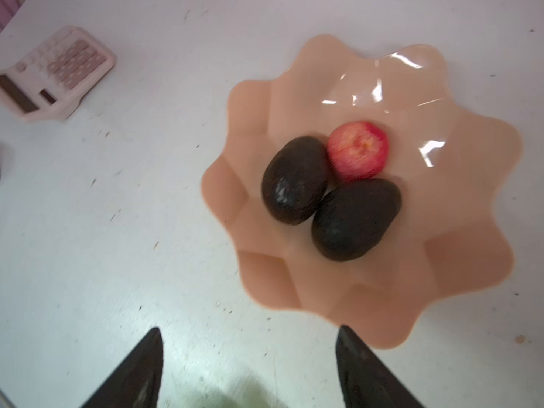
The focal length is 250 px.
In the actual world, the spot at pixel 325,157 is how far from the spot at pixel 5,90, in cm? Around 43.0cm, point to point.
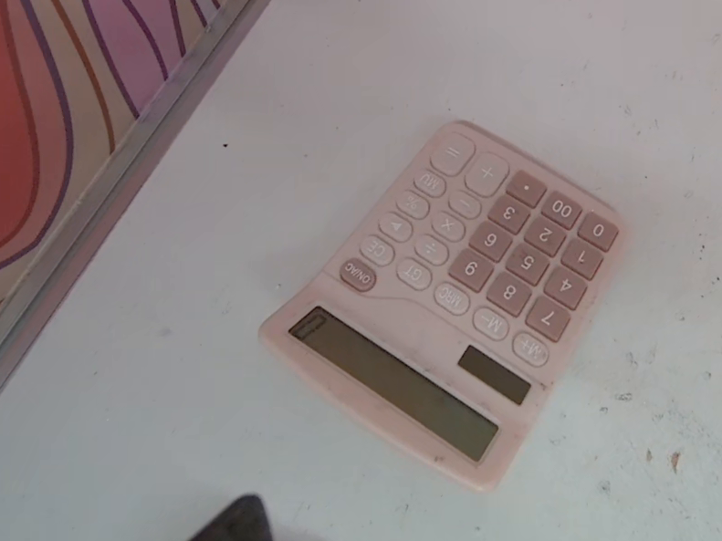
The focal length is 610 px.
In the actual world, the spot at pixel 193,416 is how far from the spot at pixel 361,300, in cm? Around 9.4cm, point to point.
